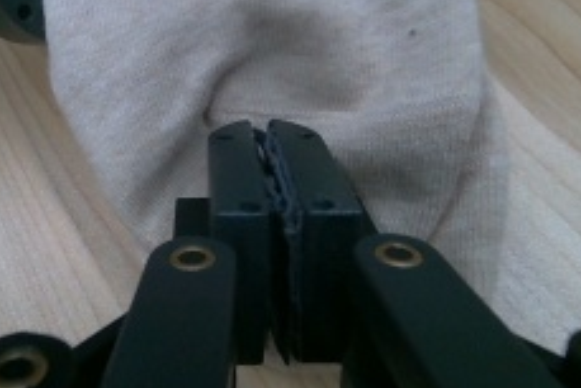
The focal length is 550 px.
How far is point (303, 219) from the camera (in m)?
0.066
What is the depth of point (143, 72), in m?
0.088
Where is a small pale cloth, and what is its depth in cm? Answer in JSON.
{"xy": [275, 8], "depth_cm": 8.7}
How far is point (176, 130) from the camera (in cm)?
9.0
